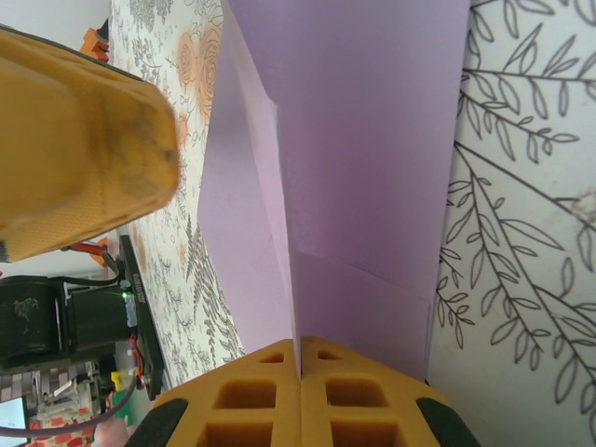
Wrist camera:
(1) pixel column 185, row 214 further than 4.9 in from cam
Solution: Yes
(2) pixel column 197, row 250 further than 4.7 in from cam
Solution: Yes
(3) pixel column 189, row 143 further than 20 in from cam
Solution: No
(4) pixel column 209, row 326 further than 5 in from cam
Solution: Yes
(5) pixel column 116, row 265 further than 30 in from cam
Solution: No
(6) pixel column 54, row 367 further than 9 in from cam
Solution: Yes
